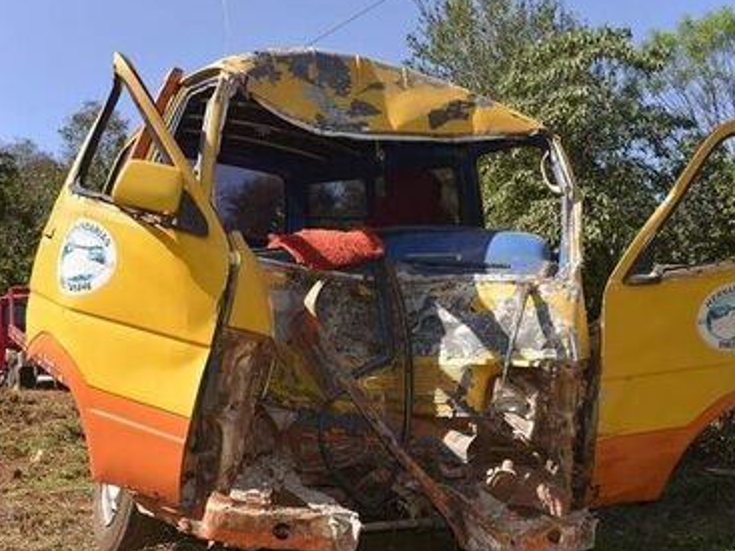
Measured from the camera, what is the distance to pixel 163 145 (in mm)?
4014

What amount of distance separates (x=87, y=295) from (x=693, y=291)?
2623 mm

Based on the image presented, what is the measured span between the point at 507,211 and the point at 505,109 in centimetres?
859

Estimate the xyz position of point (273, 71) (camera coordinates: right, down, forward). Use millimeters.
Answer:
(-426, -924, 4623)

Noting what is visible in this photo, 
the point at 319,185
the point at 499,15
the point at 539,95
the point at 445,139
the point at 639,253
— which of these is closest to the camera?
the point at 639,253

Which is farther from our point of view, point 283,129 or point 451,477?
point 283,129

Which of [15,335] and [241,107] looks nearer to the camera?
[241,107]

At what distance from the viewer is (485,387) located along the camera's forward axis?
4.33 meters

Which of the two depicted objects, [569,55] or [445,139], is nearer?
[445,139]

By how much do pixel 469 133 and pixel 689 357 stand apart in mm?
1543

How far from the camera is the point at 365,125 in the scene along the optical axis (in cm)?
480

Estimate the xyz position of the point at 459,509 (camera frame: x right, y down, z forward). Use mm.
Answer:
(378, 963, 4175)

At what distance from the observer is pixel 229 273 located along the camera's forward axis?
3779 mm

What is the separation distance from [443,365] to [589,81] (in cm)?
1258

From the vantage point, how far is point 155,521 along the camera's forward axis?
15.7ft

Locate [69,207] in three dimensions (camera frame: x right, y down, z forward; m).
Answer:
(-1.42, -0.32, 4.84)

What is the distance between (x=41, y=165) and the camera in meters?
33.8

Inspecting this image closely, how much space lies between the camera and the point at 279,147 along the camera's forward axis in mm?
5787

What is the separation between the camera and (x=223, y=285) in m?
3.77

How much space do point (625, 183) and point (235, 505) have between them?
1286cm

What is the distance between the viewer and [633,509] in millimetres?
6057

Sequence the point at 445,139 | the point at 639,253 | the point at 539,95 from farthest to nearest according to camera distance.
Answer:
the point at 539,95
the point at 445,139
the point at 639,253

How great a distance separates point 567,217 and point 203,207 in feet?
6.29
